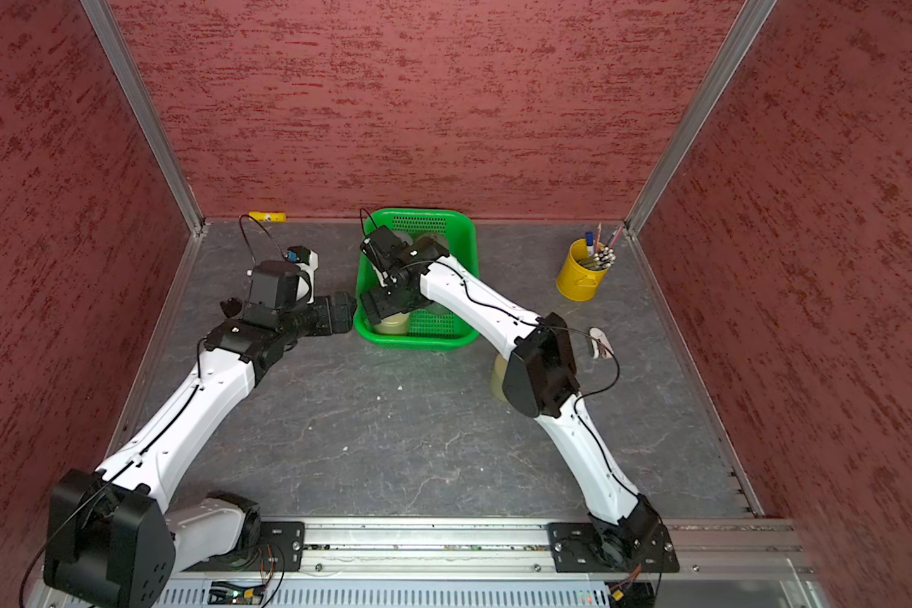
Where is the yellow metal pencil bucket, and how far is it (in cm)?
(576, 281), 101.8 cm
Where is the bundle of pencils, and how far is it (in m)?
(599, 256), 0.941 m
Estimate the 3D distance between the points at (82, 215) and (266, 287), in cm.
45.1
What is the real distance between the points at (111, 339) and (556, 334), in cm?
82.8
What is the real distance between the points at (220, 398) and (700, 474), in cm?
85.3
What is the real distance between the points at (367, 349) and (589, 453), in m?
0.494
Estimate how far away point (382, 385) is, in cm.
94.2
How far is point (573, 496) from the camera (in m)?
0.811
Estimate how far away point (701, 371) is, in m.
1.016
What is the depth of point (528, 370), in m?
0.577
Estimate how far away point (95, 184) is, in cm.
86.3
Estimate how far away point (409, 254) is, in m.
0.709
